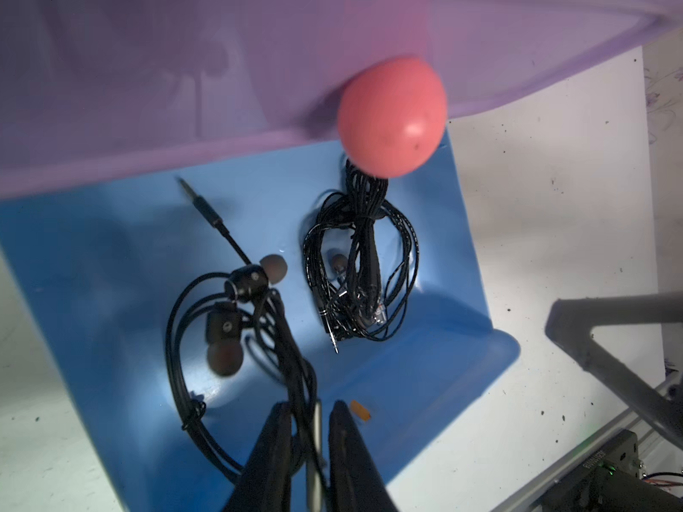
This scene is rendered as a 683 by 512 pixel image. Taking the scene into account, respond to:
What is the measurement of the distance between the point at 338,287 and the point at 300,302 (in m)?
0.03

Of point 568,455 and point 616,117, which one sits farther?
point 616,117

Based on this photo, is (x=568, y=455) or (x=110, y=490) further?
(x=568, y=455)

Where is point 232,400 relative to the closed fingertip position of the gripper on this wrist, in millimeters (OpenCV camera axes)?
(-49, 23, 55)

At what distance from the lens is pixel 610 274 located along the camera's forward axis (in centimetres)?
40.4

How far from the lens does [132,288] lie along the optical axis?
126mm

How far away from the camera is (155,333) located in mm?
131

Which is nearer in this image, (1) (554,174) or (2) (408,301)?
(2) (408,301)

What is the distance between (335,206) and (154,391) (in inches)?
5.26

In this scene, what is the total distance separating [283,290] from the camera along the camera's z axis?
16.5cm

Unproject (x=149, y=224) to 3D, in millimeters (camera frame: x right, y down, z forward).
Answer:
(-91, -14, 127)

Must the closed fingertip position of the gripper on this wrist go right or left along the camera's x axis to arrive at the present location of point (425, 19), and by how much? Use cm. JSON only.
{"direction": "right", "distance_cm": 2.5}

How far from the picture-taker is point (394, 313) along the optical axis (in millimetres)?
206

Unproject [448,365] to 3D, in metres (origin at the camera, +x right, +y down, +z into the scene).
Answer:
(0.061, 0.060, 0.176)

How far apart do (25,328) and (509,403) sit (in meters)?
0.36

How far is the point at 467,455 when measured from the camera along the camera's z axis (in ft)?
0.85

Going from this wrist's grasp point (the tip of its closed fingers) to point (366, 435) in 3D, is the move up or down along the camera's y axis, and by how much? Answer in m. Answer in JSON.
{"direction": "down", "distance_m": 0.036}

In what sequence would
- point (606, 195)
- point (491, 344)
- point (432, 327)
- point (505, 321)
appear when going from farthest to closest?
point (606, 195) → point (505, 321) → point (432, 327) → point (491, 344)

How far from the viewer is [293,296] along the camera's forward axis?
0.551ft

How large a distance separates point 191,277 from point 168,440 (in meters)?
0.07

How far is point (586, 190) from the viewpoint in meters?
0.38

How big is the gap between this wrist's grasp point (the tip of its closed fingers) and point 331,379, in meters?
0.09

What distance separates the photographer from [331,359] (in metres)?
0.18

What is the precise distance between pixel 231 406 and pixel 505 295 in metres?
0.26

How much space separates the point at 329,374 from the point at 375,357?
1.28 inches

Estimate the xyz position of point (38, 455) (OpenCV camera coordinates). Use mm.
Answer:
(-131, 81, 111)

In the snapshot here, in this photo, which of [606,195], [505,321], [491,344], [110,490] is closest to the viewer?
[110,490]
